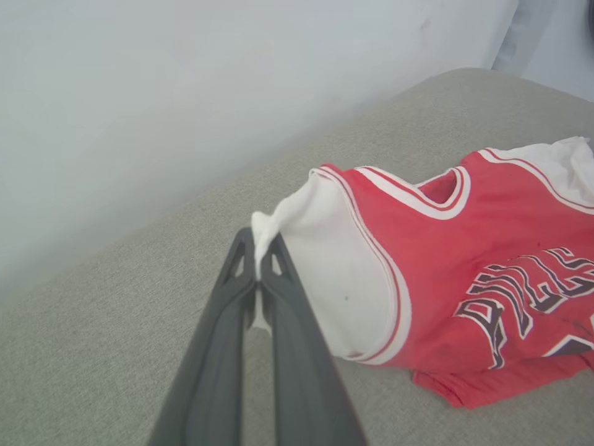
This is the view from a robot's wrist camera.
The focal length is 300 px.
Operator: Please report the distance between the lens and the surface at (42, 79). In centimetres, please. Round it. Reply in plain English.
Robot: The surface at (42, 79) has a depth from the camera of 31cm.
Operator: Between the surface at (1, 173) and the surface at (491, 274), which is at greater depth? Reply in plain English.
Robot: Between the surface at (1, 173) and the surface at (491, 274), the greater distance from the camera belongs to the surface at (1, 173).
Operator: checking depth order, the surface at (403, 59) or the surface at (498, 294) nearer the camera? Reply in plain English.
Robot: When the surface at (403, 59) and the surface at (498, 294) are compared by distance to the camera, the closer is the surface at (498, 294).
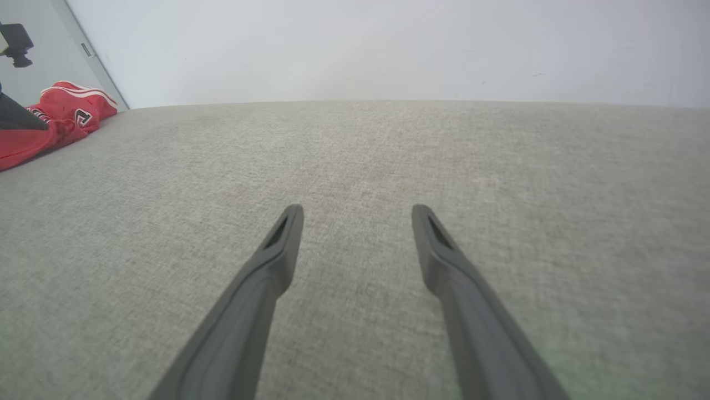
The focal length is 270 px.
Operator: Please report the distance between the lens and the surface at (152, 146). In centimetres, please. Round it. Reply in plain English.
Robot: The surface at (152, 146) has a depth from the camera of 25cm.
Operator: Between the surface at (69, 29) and the surface at (599, 363), which is at greater depth? Reply in plain English.
Robot: Between the surface at (69, 29) and the surface at (599, 363), the greater distance from the camera belongs to the surface at (69, 29).
Operator: checking depth order, the surface at (434, 326) or the surface at (365, 206) nearer the camera? Reply in plain English.
Robot: When the surface at (434, 326) and the surface at (365, 206) are compared by distance to the camera, the closer is the surface at (434, 326).
